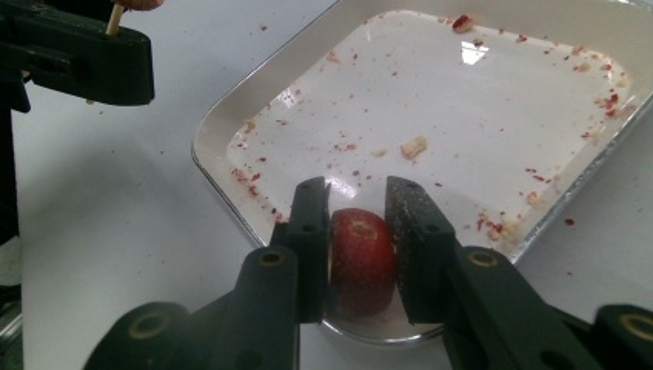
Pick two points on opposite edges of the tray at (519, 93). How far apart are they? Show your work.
Physical size ≈ 16.6 cm
Edge pixels: (199, 131), (629, 131)
Apparent size = 629 − 199 = 430 px
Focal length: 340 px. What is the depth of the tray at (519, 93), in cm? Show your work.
Depth = focal length × physical size / apparent size = 340 × 16.6 / 430 = 13.1 cm
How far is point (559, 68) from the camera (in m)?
0.128
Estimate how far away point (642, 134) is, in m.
0.107
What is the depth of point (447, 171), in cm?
12.1
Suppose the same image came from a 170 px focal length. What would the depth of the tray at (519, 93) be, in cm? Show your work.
Depth = focal length × physical size / apparent size = 170 × 16.6 / 430 = 6.6 cm
